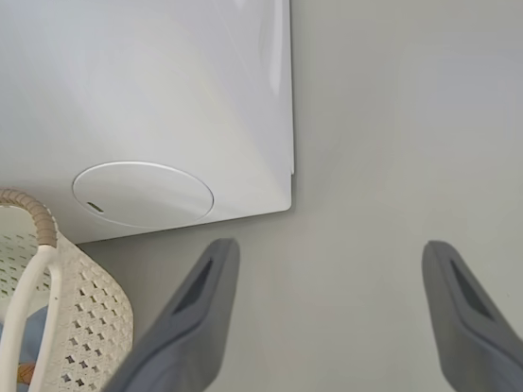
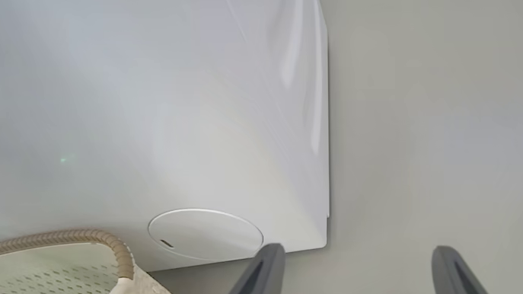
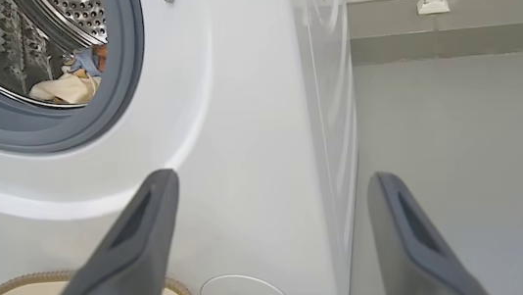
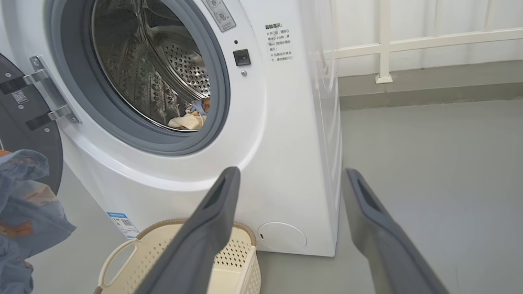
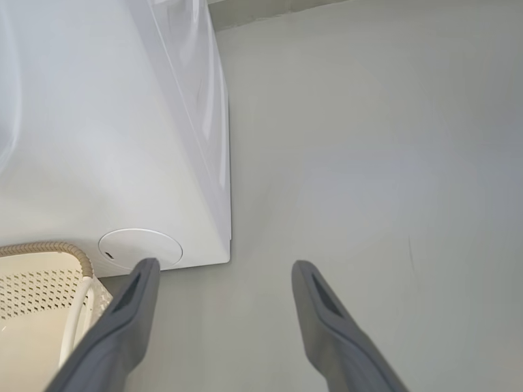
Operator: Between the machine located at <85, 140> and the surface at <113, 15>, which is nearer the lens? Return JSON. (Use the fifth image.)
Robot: {"value": "surface at <113, 15>"}
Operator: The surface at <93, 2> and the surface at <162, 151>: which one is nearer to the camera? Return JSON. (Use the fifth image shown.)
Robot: {"value": "surface at <93, 2>"}
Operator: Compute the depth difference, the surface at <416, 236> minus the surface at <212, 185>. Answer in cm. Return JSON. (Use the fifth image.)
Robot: {"value_cm": 8}
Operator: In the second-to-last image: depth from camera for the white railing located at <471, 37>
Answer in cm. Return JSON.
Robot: {"value_cm": 86}
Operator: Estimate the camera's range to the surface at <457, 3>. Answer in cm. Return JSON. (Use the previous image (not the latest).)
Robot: {"value_cm": 82}
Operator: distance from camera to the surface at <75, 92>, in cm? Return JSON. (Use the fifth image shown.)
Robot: {"value_cm": 23}
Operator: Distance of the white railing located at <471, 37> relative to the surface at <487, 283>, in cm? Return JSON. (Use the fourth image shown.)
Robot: {"value_cm": 88}
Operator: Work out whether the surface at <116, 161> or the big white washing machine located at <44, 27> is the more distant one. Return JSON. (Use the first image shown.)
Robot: {"value": "surface at <116, 161>"}
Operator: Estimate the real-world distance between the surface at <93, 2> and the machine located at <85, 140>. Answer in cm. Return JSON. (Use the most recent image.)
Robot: {"value_cm": 11}
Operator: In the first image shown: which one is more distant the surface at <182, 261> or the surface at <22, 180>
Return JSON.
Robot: {"value": "surface at <182, 261>"}
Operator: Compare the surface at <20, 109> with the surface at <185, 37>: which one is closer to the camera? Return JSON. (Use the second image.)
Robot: {"value": "surface at <185, 37>"}
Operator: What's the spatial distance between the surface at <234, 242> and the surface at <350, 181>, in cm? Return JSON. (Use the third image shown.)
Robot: {"value_cm": 25}
